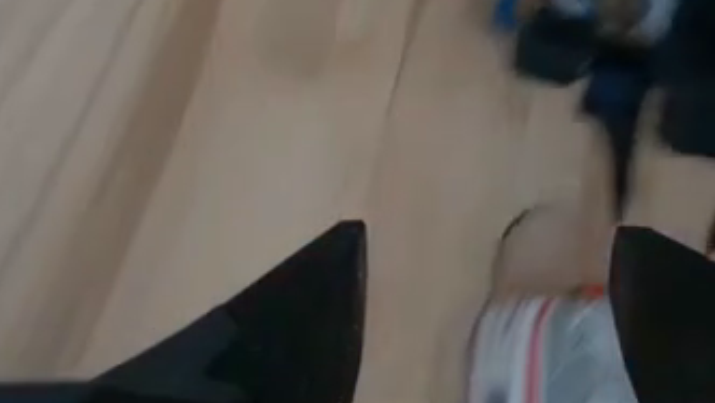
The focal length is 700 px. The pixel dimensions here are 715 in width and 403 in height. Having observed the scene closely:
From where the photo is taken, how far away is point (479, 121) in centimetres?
44.1

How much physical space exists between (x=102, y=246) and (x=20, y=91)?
0.100 metres

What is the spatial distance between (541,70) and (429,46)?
0.153 meters

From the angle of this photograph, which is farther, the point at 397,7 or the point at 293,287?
the point at 397,7

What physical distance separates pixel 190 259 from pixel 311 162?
0.280ft

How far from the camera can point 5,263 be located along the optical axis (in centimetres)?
35.7

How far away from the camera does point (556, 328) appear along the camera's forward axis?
313mm

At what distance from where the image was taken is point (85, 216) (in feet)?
1.225

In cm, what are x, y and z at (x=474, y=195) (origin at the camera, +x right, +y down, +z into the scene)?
(7.2, -0.4, 42.1)

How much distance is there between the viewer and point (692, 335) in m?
0.077

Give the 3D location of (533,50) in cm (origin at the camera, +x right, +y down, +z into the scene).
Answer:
(8.1, -7.0, 31.1)

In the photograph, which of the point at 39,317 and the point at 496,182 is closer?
the point at 39,317

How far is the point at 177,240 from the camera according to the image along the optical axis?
0.377 meters

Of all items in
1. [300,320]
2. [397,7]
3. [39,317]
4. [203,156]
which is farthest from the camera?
[397,7]

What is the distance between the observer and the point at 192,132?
0.401 metres

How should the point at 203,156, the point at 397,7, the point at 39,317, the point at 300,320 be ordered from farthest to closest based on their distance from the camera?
the point at 397,7, the point at 203,156, the point at 39,317, the point at 300,320

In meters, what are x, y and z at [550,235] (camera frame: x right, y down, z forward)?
(0.118, 0.021, 0.419)

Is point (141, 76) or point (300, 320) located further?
point (141, 76)

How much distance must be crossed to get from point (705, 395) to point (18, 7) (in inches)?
16.81

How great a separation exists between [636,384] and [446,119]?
35.2cm

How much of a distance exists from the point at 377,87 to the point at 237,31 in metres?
0.093

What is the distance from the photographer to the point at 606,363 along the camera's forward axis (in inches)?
11.80

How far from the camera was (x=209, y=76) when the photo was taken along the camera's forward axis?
1.367 feet
